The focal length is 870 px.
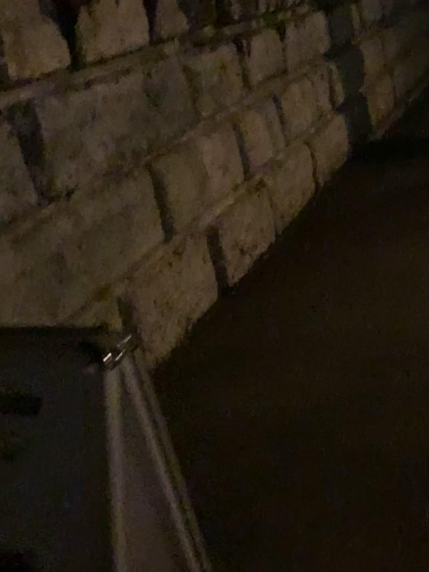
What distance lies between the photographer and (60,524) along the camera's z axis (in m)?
1.04

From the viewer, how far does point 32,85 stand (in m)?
3.28

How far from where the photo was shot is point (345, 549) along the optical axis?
8.03 ft

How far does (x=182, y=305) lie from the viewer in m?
4.27

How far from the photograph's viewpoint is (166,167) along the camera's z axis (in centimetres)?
424

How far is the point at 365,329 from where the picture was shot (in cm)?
399

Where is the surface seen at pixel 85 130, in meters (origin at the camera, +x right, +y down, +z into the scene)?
(-0.53, -0.64, 3.59)

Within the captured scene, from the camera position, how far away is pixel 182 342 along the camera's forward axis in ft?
13.6

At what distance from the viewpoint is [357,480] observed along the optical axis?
279cm

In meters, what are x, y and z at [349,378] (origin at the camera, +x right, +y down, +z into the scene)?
(0.55, 0.38, 3.54)

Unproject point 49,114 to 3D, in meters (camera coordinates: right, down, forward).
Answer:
(-0.63, -0.66, 3.36)

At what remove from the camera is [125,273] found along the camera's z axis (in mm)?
3747

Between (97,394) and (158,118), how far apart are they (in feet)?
10.9
